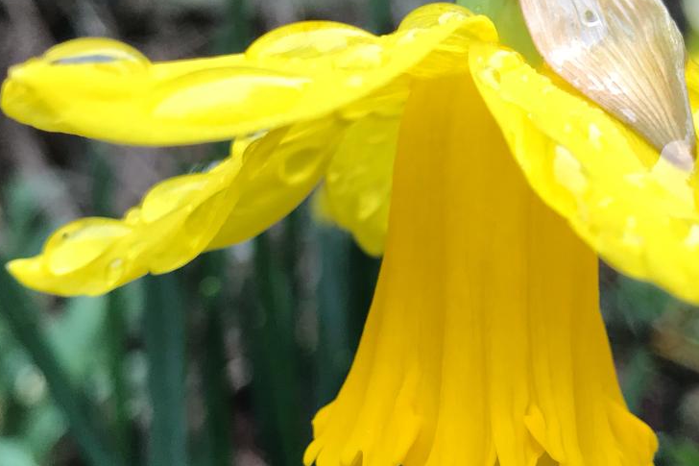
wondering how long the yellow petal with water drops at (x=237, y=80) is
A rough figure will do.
about 33 millimetres
